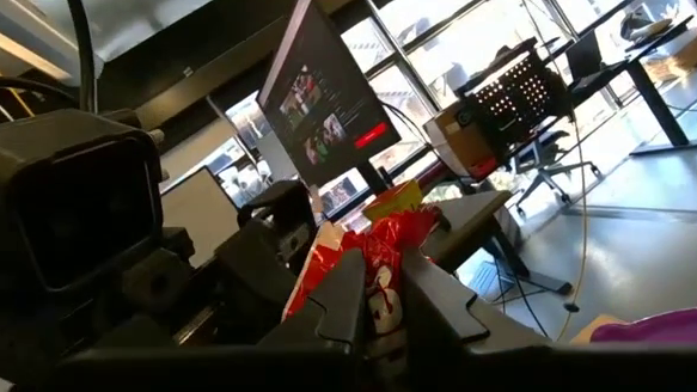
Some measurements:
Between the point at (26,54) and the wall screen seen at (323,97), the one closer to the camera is the wall screen seen at (323,97).
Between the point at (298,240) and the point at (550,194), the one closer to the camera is the point at (298,240).
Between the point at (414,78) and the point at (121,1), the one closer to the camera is the point at (121,1).
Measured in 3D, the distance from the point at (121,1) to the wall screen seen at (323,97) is 233 centimetres.
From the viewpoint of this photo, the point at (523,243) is 275 centimetres away.
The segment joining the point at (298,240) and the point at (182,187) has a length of 283 centimetres.
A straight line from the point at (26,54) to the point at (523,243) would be 306 centimetres long.
